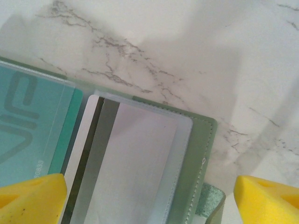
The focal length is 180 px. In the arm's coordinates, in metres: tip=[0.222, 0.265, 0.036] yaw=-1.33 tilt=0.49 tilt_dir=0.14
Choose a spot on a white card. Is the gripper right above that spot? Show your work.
White card: pixel (130, 163)
Going straight down, the gripper lands at: (149, 174)
Offset right in the image ≈ -0.012 m
Offset up in the image ≈ 0.007 m
Image right, in the arm's axes = (cos(yaw), sin(yaw)) = (cos(-1.33), sin(-1.33)) = (0.238, -0.971)
Image up, in the arm's axes = (-sin(yaw), cos(yaw)) = (0.971, 0.238)
Move = offset right × image right + offset up × image up = -0.012 × (0.238, -0.971) + 0.007 × (0.971, 0.238) = (0.004, 0.013) m
Target = tip + move = (0.222, 0.265) + (0.004, 0.013) = (0.226, 0.278) m
Length of the move = √(0.004² + 0.013²) = 0.014 m
Lined up (within 0.02 m)? 0.014 < 0.02, so yes
